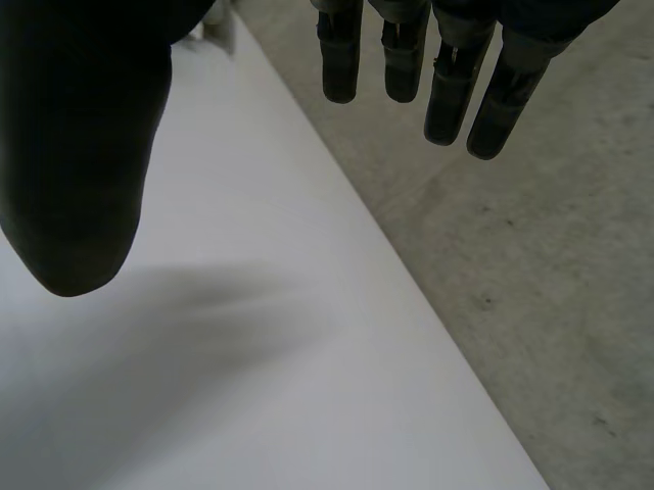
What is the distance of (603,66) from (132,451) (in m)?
0.652

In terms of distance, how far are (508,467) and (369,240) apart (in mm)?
349

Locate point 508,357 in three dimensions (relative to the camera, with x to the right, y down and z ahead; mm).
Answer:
(267, 168, 578)

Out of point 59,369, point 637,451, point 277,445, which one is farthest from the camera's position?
point 637,451

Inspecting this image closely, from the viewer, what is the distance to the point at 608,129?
51.7cm

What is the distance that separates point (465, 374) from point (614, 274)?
9.27 inches

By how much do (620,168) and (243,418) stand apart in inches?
21.38

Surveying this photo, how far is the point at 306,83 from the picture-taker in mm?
758

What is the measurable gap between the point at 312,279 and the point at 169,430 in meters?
0.210

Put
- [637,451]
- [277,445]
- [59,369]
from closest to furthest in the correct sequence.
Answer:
1. [59,369]
2. [277,445]
3. [637,451]

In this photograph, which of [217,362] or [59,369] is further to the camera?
[217,362]

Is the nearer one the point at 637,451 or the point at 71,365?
the point at 71,365

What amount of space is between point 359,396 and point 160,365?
0.182 metres

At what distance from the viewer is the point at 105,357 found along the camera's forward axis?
204 mm

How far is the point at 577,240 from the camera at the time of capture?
0.534 m

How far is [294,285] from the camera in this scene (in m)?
0.366

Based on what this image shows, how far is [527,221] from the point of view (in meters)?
0.565

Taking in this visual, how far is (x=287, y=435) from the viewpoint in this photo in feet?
0.856

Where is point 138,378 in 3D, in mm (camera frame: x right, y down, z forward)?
(-97, 72, 210)

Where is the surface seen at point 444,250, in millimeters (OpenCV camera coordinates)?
(187, 14, 626)

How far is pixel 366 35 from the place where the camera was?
0.693 meters

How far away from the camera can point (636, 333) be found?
1.646 feet

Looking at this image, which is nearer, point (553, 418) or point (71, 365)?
point (71, 365)
